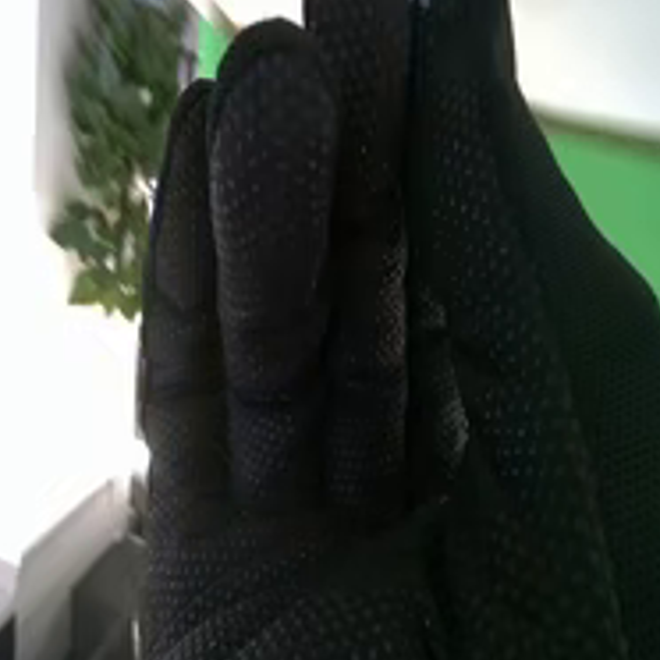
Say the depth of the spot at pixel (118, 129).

2.51 meters

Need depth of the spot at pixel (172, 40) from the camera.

2.69 meters

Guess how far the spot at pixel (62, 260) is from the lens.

2.60 meters

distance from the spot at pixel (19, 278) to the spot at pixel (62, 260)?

0.26 meters

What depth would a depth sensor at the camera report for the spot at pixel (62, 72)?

2.43 meters

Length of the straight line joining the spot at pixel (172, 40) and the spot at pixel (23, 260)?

1.22 meters

